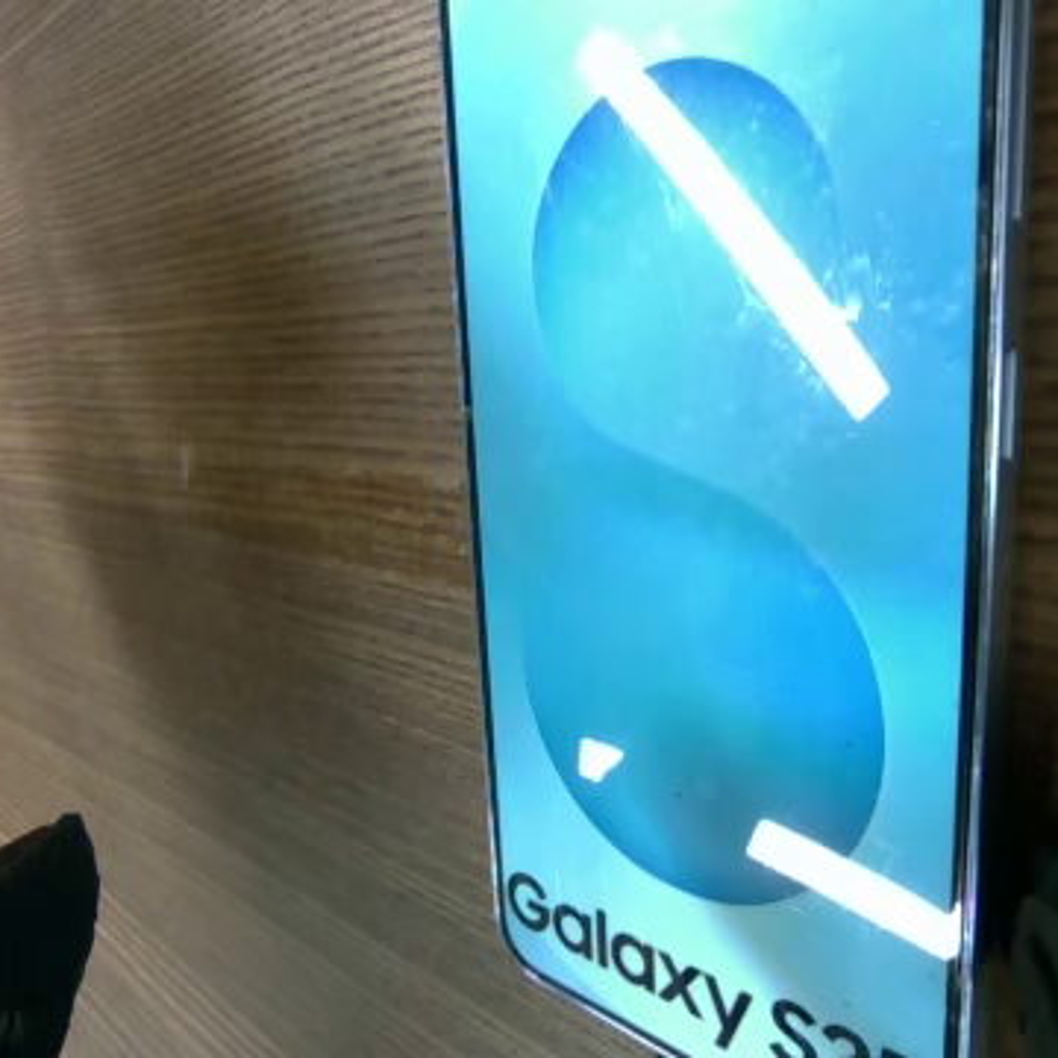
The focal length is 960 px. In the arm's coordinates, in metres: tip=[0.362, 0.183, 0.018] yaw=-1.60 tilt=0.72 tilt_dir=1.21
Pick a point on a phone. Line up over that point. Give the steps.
Phone: pixel (736, 163)
Where the gripper would land: (686, 788)
Offset right in the image ~ 0.004 m
Offset up in the image ~ 0.069 m
Image right, in the arm's axes = (cos(yaw), sin(yaw)) = (cos(-1.60), sin(-1.60)) = (-0.029, -1.000)
Image up, in the arm's axes = (-sin(yaw), cos(yaw)) = (1.000, -0.029)
Move = offset right * image right + offset up * image up = 0.004 * (-0.029, -1.000) + 0.069 * (1.000, -0.029) = (0.069, -0.006) m
Target = tip + move = (0.362, 0.183) + (0.069, -0.006) = (0.431, 0.177) m
Length of the move = sqrt(0.069**2 + (-0.006)**2) = 0.069 m
Lined up before the move (within 0.02 m)? 0.069 >= 0.02, so no
